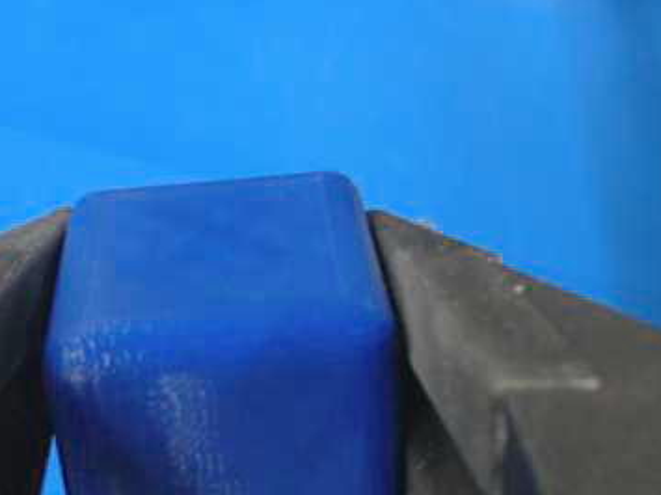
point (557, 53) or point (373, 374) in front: point (373, 374)
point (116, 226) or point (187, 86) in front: point (116, 226)
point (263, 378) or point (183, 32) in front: point (263, 378)
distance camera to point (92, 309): 13.3 centimeters
